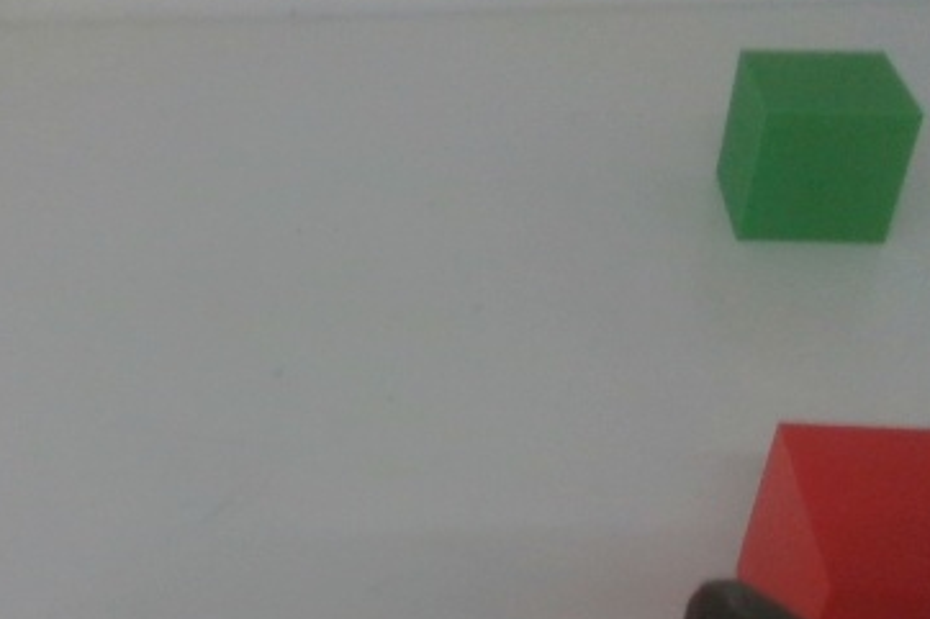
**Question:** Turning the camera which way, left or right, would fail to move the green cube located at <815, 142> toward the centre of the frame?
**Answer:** left

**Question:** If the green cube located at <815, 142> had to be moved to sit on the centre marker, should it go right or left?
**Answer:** left

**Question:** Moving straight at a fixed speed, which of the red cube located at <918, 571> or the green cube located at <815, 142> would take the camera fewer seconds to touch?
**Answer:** the red cube

